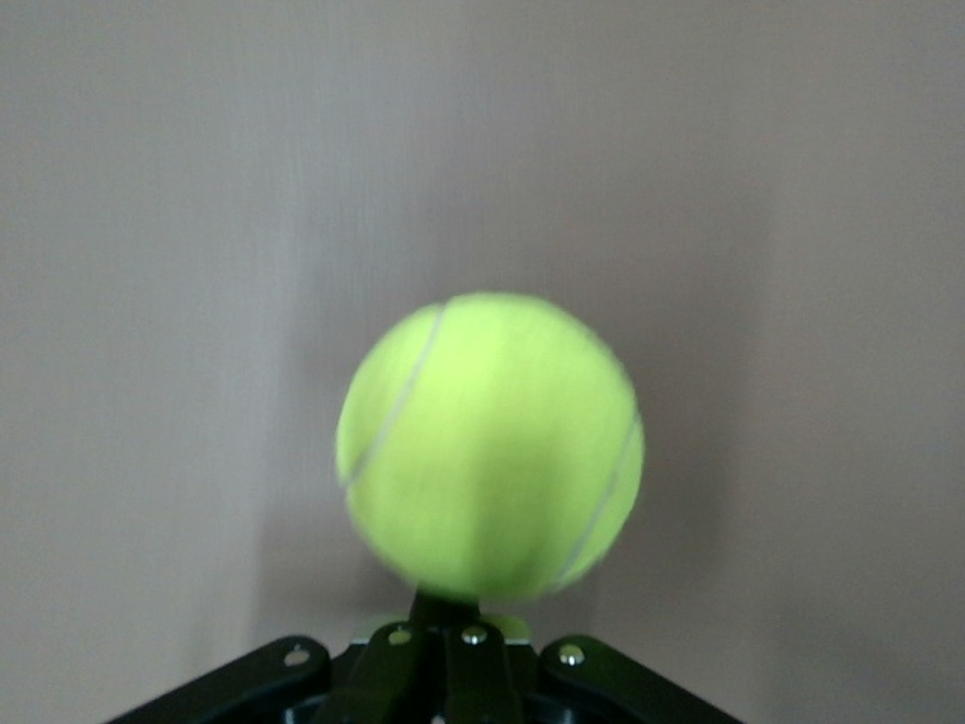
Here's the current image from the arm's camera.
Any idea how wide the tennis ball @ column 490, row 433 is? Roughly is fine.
About 6 centimeters

